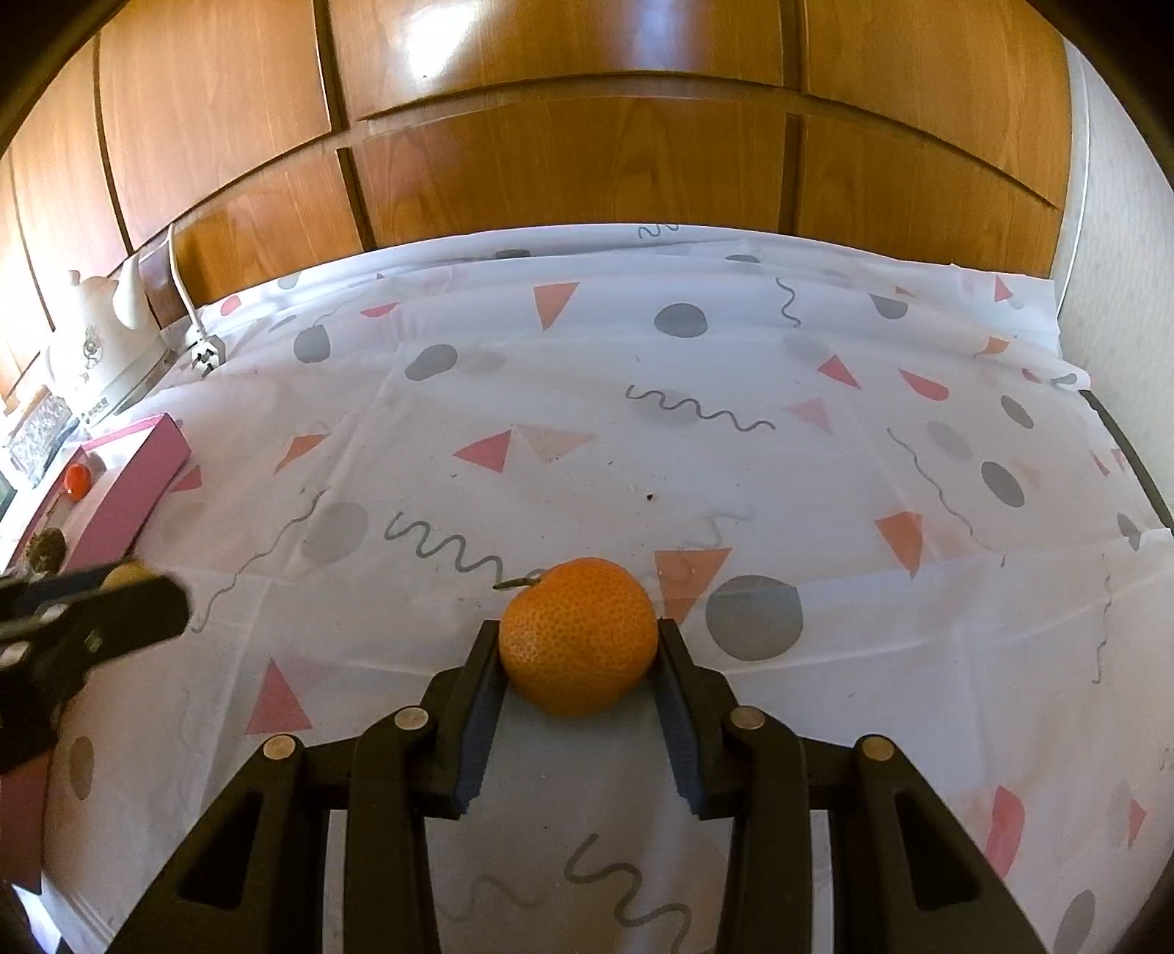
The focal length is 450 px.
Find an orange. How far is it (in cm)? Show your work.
Position in the image: (580, 633)
Opposite edges: (503, 667), (653, 609)
Apparent size = √((653 − 503)² + (667 − 609)²) = 161 px
Actual size ≈ 3.6 cm
Distance = focal length × actual size / apparent size = 450 × 3.6 / 161 = 10.1 cm
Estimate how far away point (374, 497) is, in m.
0.167
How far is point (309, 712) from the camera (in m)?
0.107
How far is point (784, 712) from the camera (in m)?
0.102
